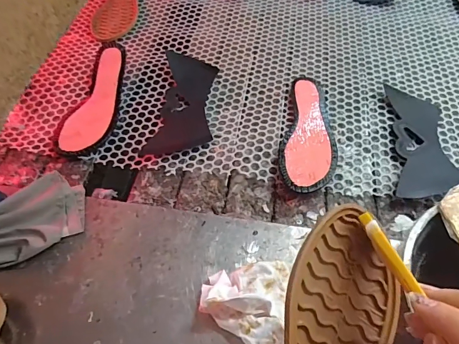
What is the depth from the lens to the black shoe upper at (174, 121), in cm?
57.0
